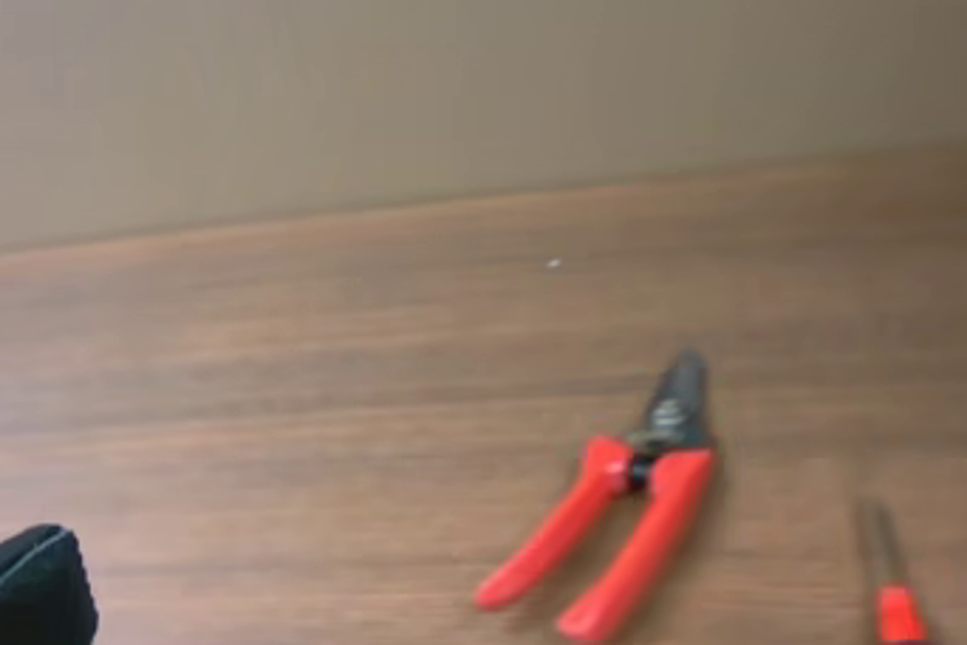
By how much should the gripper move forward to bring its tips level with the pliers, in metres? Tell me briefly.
0.225 m.
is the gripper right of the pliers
No
